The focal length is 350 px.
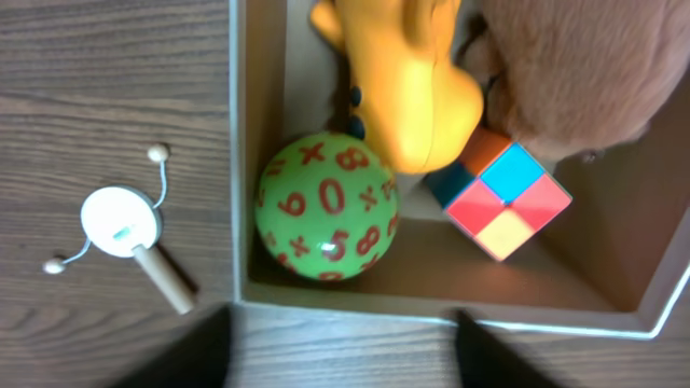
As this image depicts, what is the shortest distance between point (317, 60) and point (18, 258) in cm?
26.0

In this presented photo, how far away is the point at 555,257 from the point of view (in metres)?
0.21

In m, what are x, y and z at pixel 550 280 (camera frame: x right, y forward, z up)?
(0.110, 0.187, -0.046)

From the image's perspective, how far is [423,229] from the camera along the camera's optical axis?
229mm

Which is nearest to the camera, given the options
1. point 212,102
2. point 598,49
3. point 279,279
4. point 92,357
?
point 598,49

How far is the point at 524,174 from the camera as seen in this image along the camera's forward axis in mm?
177

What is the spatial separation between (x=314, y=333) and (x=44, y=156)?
0.741 ft

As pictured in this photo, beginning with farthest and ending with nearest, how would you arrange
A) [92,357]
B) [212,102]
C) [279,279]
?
[92,357]
[212,102]
[279,279]

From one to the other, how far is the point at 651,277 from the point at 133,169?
0.961ft

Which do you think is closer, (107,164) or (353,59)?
(353,59)

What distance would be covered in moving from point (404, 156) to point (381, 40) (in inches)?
2.12

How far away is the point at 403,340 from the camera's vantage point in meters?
0.28

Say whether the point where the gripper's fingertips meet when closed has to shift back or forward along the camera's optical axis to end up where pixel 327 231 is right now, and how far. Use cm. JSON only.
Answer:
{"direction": "forward", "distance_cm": 4.4}

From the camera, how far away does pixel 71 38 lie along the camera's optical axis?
0.663 ft

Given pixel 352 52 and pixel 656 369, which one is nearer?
pixel 352 52

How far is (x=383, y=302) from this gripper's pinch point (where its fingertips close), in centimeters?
6.3

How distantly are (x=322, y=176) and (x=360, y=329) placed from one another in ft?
0.60

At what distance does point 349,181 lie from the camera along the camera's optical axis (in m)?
0.14

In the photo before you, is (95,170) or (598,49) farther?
(95,170)

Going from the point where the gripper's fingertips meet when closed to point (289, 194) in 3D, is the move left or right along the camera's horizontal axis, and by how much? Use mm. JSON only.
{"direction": "left", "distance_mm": 22}

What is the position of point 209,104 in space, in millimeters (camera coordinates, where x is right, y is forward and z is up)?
(-85, 216, 57)

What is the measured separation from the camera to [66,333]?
0.916ft

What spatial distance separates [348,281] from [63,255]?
22.7 centimetres

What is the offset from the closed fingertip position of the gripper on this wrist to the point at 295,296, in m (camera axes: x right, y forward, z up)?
(-0.021, 0.056, -0.010)

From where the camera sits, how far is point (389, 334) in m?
0.28

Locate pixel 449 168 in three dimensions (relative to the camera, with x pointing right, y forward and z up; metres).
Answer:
(0.060, 0.206, 0.016)

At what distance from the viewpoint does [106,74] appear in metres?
0.21
